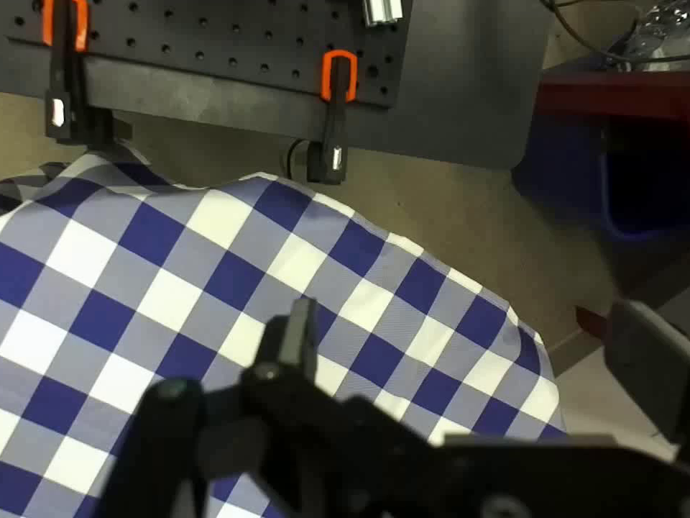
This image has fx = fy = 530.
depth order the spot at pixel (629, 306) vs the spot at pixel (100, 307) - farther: The spot at pixel (100, 307)
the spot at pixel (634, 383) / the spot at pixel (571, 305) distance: 1503 millimeters
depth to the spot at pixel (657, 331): 135 millimeters
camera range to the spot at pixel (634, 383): 142 millimeters
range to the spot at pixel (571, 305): 1524 millimeters
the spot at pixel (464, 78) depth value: 465 millimeters
